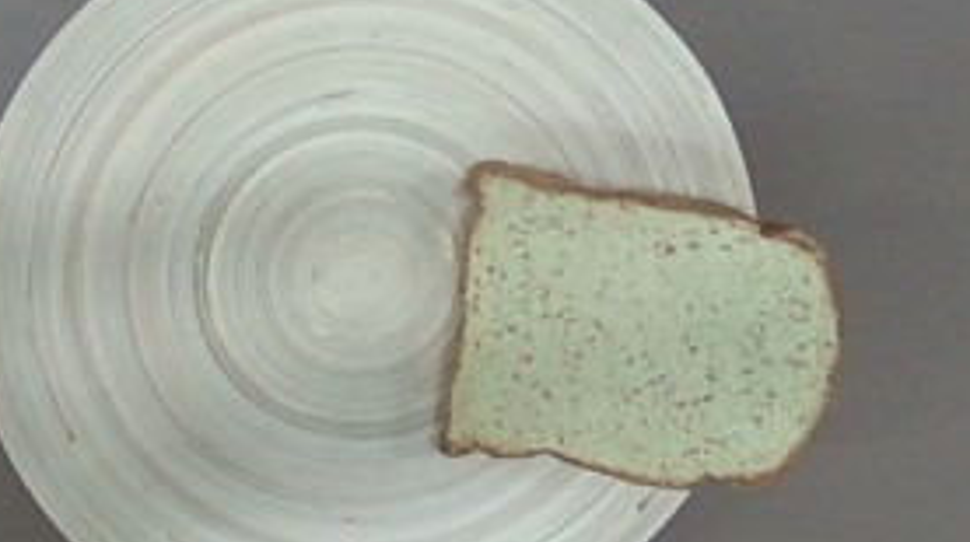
Is the breadth of the bread @ (646, 337) smaller than 18 cm? Yes or no?
Yes
If I drew a straight line from the plate @ (218, 197) to the bread @ (646, 337), how long would it be?
17.1 cm
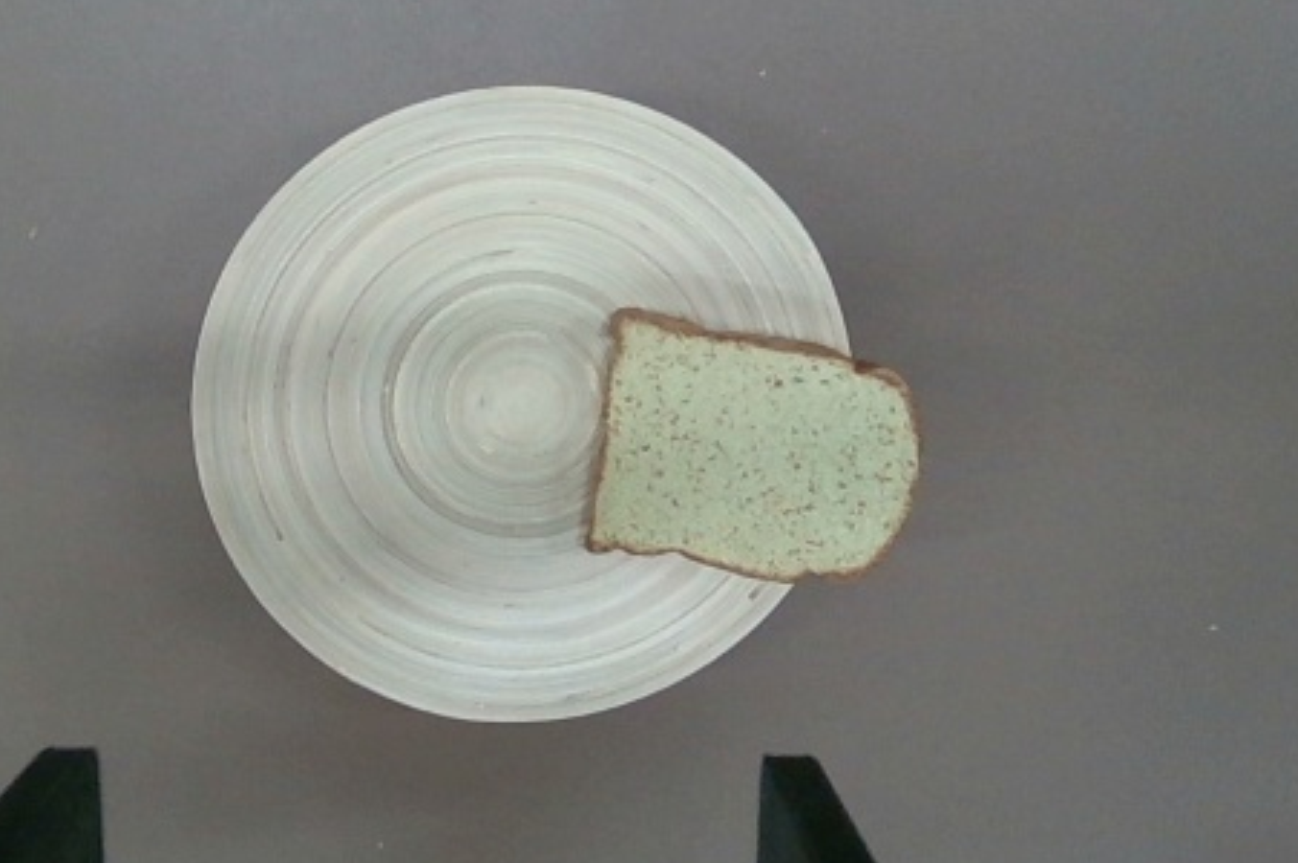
If I drew a straight line from the bread @ (758, 455) to the plate @ (413, 306), how long would it be?
17.1 cm
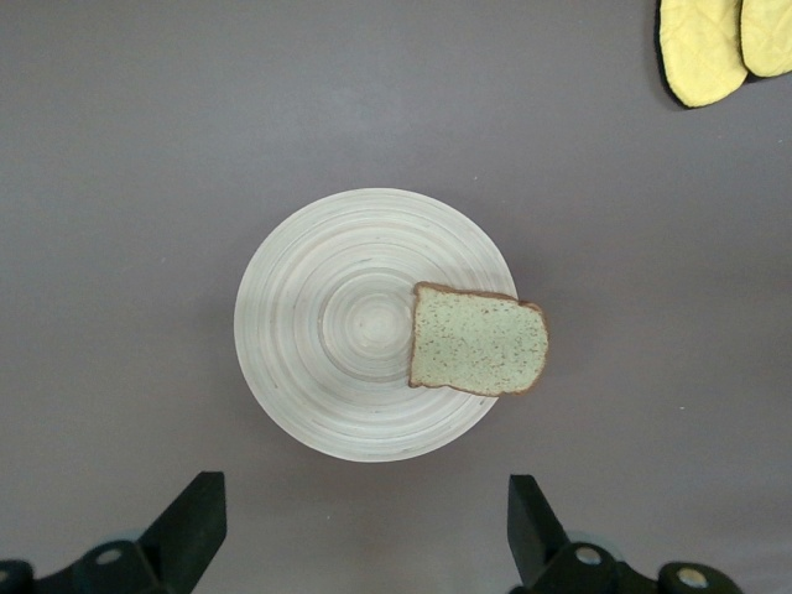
If I drew a straight line from the plate @ (323, 314) to the bread @ (479, 343), how long would it be?
17.0 cm
